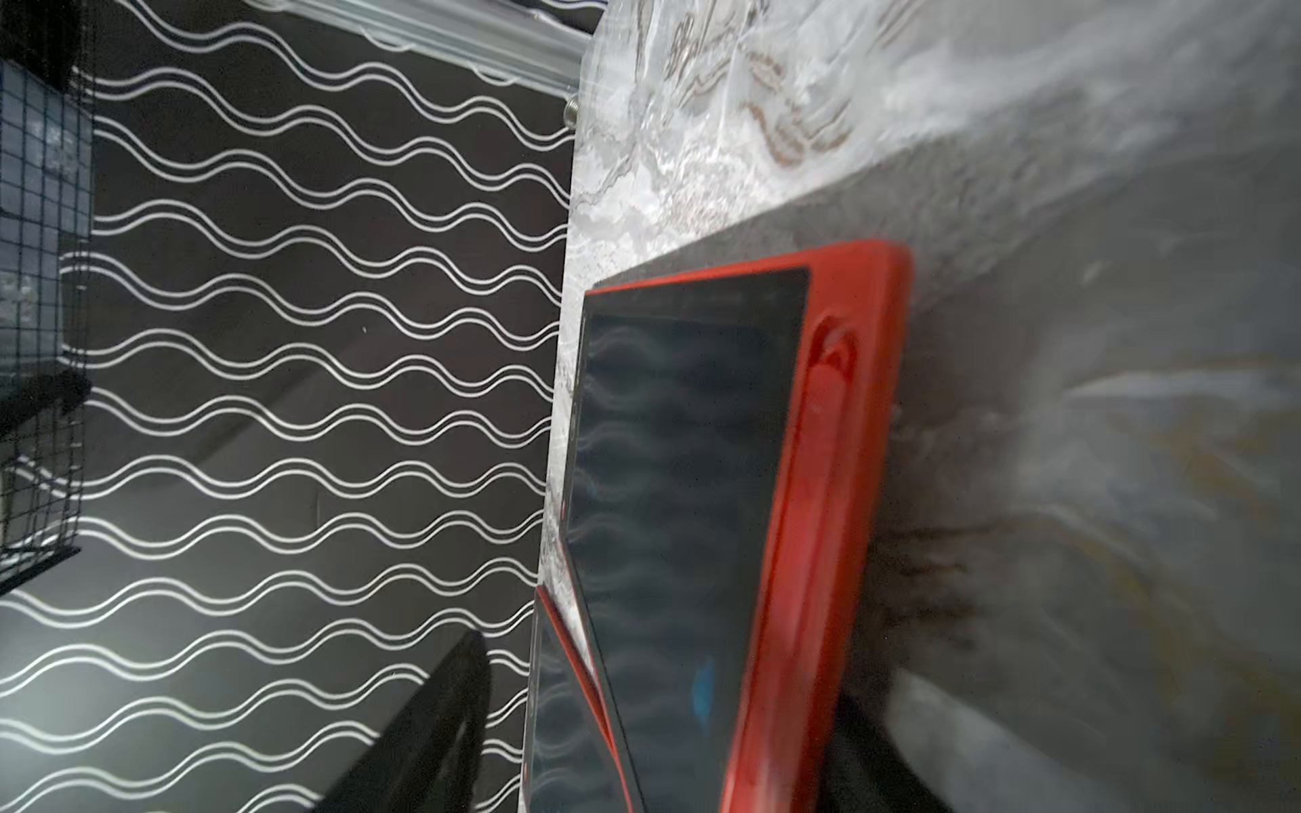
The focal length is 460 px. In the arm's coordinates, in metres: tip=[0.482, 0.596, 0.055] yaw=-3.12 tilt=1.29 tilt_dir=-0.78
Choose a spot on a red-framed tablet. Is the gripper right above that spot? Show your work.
Red-framed tablet: at (752, 377)
Spot straight below the gripper: (720, 652)
Error right in the picture: about 0.022 m
Error up in the picture: about 0.054 m
Picture right, in the arm's axes = (cos(yaw), sin(yaw)) = (cos(-3.12), sin(-3.12)) = (-1.000, -0.022)
Picture up, in the arm's axes = (-sin(yaw), cos(yaw)) = (0.022, -1.000)
Move = error right * picture right + error up * picture up = 0.022 * (-1.000, -0.022) + 0.054 * (0.022, -1.000) = (-0.021, -0.054) m
Target = tip + move = (0.482, 0.596) + (-0.021, -0.054) = (0.461, 0.542) m
Distance to move = sqrt((-0.021)^2 + (-0.054)^2) = 0.058 m
Lined up (within 0.02 m)? 0.058 >= 0.02, so no
